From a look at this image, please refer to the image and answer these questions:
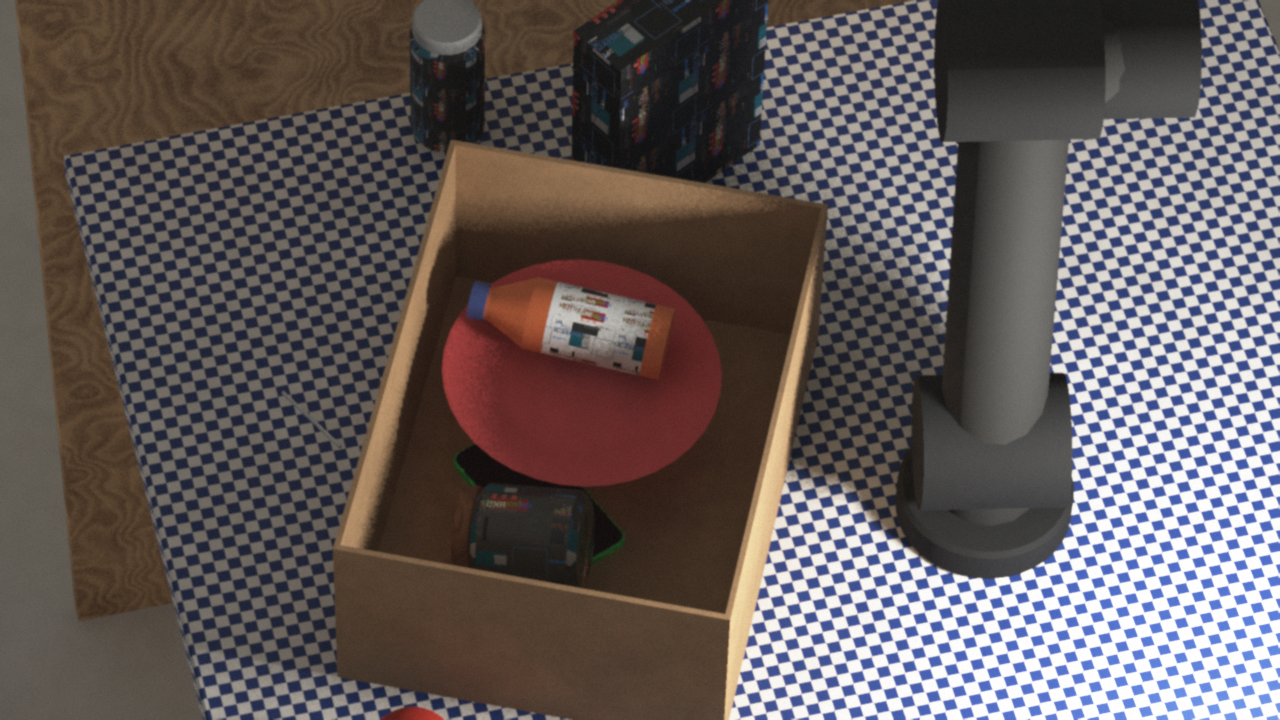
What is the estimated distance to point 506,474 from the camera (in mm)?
4553

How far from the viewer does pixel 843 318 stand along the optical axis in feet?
15.31

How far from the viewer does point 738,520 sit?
14.899 feet

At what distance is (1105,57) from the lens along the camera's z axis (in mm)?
4234

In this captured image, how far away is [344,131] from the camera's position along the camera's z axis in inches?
187.86

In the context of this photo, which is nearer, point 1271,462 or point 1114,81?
point 1114,81

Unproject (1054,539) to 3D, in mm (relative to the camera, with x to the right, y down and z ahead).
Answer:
(321, 139, 4511)

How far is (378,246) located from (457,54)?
0.17 meters

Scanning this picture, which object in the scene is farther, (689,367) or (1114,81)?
(689,367)

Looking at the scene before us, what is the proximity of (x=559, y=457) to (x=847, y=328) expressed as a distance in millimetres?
307

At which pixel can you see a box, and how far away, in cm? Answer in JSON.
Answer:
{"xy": [669, 86], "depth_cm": 460.1}

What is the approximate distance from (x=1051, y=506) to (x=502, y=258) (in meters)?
0.50

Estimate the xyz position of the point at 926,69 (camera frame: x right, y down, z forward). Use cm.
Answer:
(23.7, -24.1, 482.5)

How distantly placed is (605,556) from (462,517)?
133 mm

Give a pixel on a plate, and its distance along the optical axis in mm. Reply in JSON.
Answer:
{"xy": [582, 400], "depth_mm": 4520}

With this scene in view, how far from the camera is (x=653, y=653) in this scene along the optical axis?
170.73 inches

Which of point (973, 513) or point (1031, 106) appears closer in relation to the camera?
point (1031, 106)

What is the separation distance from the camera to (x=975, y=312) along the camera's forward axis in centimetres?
434.9

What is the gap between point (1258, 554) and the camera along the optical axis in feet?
14.88
